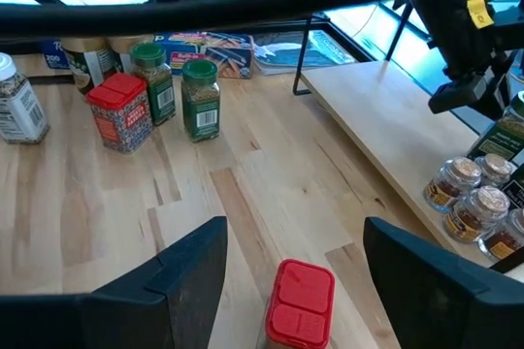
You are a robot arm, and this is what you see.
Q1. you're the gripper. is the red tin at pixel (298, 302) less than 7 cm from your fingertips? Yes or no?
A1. no

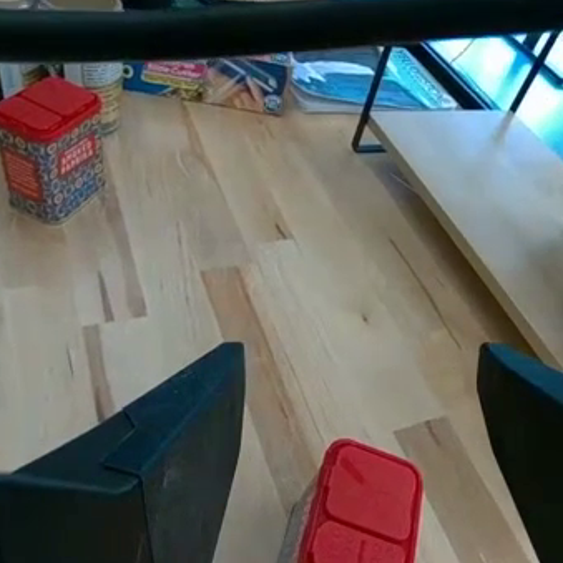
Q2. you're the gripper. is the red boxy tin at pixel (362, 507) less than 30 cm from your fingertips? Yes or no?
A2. yes

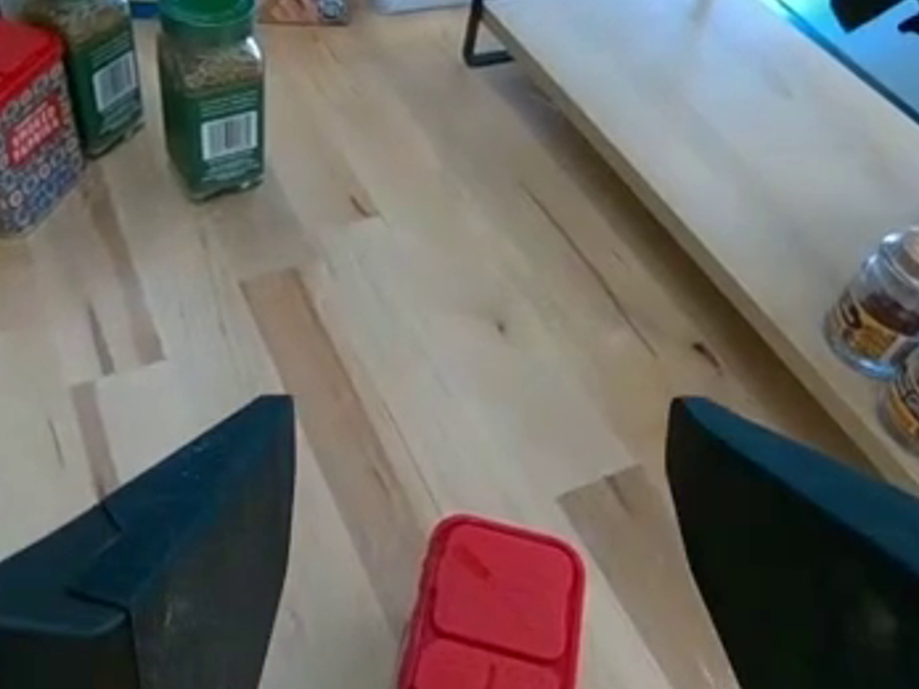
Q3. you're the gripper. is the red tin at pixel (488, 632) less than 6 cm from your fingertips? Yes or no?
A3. no

